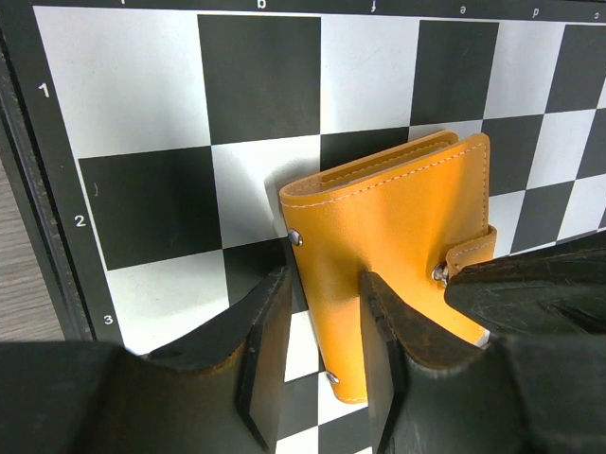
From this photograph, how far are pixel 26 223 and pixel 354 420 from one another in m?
0.171

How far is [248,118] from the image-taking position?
0.408 feet

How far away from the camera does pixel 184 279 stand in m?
0.139

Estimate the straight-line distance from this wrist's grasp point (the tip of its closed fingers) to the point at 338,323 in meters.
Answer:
0.020

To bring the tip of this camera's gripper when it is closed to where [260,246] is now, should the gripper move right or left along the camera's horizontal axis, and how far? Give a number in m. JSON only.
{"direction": "left", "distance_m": 0.022}

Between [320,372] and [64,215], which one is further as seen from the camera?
[320,372]

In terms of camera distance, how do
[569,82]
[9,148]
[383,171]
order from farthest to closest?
[569,82] > [383,171] > [9,148]

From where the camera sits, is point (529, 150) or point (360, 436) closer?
point (529, 150)

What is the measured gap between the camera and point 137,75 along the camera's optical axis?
0.358 feet

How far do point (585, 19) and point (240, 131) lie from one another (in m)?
0.148

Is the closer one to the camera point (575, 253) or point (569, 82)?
point (575, 253)

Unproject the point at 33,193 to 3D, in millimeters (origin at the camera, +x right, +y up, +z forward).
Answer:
(-70, 9, 111)

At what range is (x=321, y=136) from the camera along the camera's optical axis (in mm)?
135

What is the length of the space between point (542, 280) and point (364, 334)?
0.055 m

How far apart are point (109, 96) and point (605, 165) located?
22.8cm

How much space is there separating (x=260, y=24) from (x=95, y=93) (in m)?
0.047

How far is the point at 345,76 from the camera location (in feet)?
0.425

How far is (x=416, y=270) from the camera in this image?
15.3cm

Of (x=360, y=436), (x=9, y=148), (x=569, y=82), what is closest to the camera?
(x=9, y=148)

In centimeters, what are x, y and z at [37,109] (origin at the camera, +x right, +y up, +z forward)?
(-6.5, 2.9, 10.5)

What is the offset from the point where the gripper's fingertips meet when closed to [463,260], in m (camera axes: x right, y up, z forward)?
(0.056, 0.006, 0.007)

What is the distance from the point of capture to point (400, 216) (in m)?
0.138

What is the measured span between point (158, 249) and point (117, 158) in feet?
0.100

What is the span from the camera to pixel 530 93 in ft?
0.531

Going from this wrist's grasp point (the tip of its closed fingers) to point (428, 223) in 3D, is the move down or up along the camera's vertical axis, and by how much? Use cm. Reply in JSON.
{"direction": "up", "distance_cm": 2.0}

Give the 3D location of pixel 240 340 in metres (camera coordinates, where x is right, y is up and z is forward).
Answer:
(-0.012, -0.023, 0.082)

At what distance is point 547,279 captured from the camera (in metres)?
0.115
